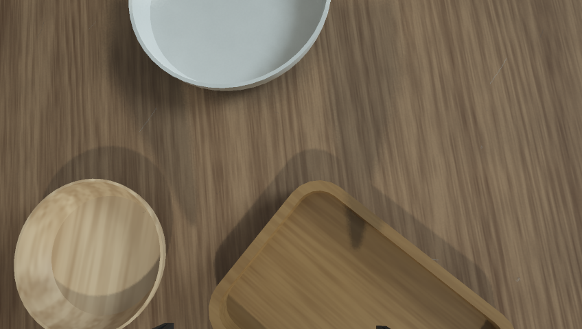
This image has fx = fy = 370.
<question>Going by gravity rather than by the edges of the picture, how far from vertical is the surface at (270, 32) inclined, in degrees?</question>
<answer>90 deg</answer>
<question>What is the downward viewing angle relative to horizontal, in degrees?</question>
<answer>80 deg</answer>
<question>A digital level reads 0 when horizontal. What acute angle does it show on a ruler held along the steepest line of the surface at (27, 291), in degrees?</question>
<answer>78 deg</answer>
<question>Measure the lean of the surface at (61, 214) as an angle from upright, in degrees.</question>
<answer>30 deg</answer>
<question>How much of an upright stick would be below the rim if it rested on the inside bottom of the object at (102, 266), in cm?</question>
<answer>1.4 centimeters</answer>
